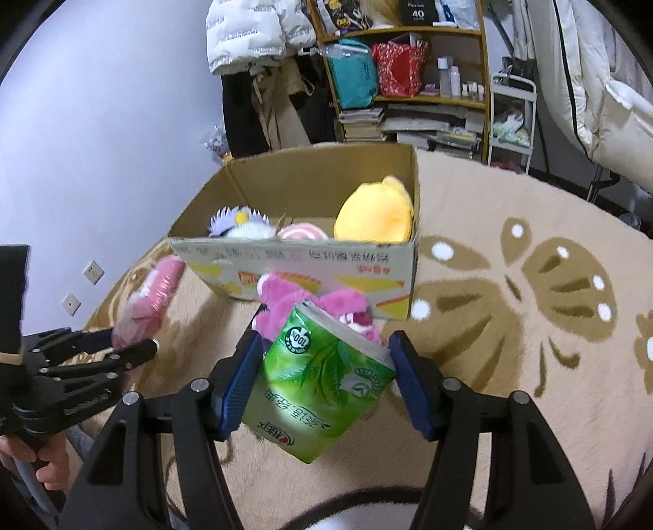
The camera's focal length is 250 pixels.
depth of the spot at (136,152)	82.6 cm.
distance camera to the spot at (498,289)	22.3 cm.
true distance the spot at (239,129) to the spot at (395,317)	112.4 cm.
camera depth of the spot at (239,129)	98.0 cm.
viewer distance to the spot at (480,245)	26.6 cm.
